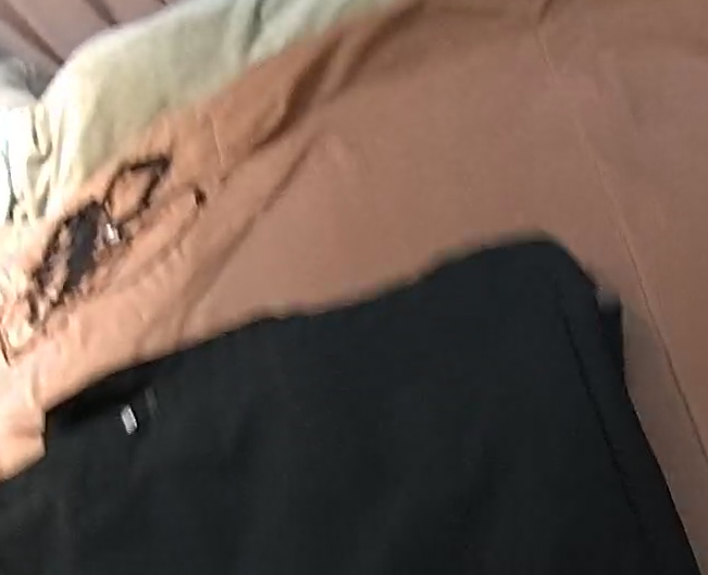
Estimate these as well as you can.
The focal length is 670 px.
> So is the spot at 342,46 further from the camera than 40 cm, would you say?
Yes.
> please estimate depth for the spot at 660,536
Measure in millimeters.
The camera is 181 mm from the spot at 660,536.
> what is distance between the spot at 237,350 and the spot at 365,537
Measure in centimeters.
roughly 18.5 cm
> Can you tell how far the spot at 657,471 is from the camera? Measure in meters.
The spot at 657,471 sits about 0.200 m away.
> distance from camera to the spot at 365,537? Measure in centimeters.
Roughly 24.9 cm.
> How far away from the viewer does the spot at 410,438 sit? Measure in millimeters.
It's 275 mm away.
